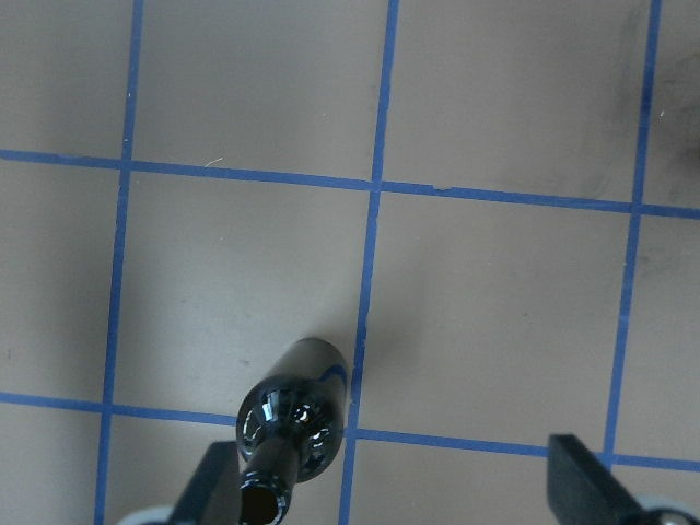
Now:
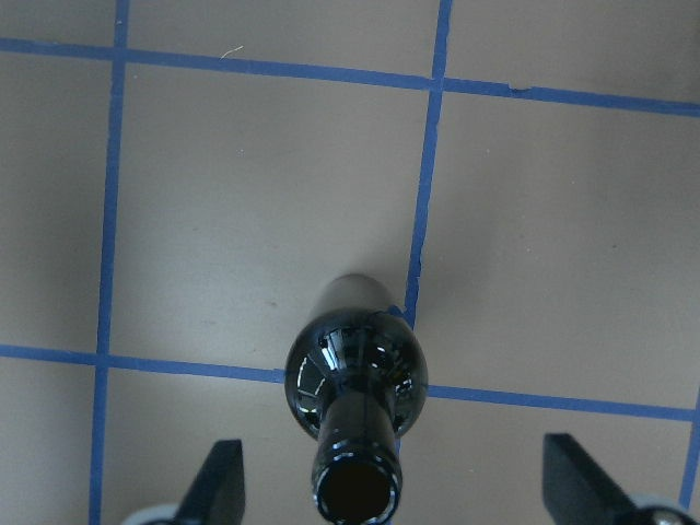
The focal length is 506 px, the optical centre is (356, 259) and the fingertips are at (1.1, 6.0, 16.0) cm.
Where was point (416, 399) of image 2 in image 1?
[332, 443]
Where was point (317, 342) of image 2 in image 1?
[261, 399]
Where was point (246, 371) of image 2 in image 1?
[223, 418]
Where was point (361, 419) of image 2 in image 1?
[274, 458]
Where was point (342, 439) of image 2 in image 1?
[255, 470]
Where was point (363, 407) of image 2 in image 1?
[279, 450]
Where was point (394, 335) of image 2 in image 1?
[317, 396]
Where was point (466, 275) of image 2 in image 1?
[403, 338]
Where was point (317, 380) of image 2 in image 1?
[255, 428]
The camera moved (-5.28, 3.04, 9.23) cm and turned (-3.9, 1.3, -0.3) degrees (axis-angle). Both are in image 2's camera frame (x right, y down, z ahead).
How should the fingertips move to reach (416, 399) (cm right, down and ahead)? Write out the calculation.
Same point in image 1: (332, 443)
Lens distortion: small
With the camera's turn undone = (332, 443) rotated by (3.9, -1.3, 0.3) degrees = (320, 405)
Parallax in x = 320 - 416 = -96 px
Pixels from centre = 320 - 356 = -36 px
Depth = (focal length * move right - pixels from centre * move ahead) / parallax = (506 * (-5.28) - (-36) * 9.23) / (-96) = (-2671.68 - (-332.28)) / (-96) = -2339.4 / (-96) = 24.4 cm
Right of the camera = (x - centre x) * depth / focal length = (416 - 356) * 24.4 / 506 = 2.9 cm
Down from the camera = (y - centre y) * depth / focal length = (399 - 259) * 24.4 / 506 = 6.8 cm
From the fingertips = (right, down, depth) - fingertips = (2.9, 6.8, 24.4) - (1.1, 6.0, 16.0) = (1.8, 0.8, 8.4) cm
Would closing now pinch that exact spot? no
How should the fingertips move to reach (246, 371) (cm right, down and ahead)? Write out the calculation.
Same point in image 1: (223, 418)
Lens distortion: small
With the camera's turn undone = (223, 418) rotated by (3.9, -1.3, 0.3) degrees = (213, 381)
Parallax in x = 213 - 246 = -33 px
Pixels from centre = 213 - 356 = -143 px
Depth = (focal length * move right - pixels from centre * move ahead) / parallax = (506 * (-5.28) - (-143) * 9.23) / (-33) = (-2671.68 - (-1319.89)) / (-33) = -1351.79 / (-33) = 41.0 cm
Right of the camera = (x - centre x) * depth / focal length = (246 - 356) * 41.0 / 506 = -8.9 cm
Down from the camera = (y - centre y) * depth / focal length = (371 - 259) * 41.0 / 506 = 9.1 cm
From the fingertips = (right, down, depth) - fingertips = (-8.9, 9.1, 41.0) - (1.1, 6.0, 16.0) = (-10.0, 3.1, 25.0) cm
Would closing now pinch that exact spot? no
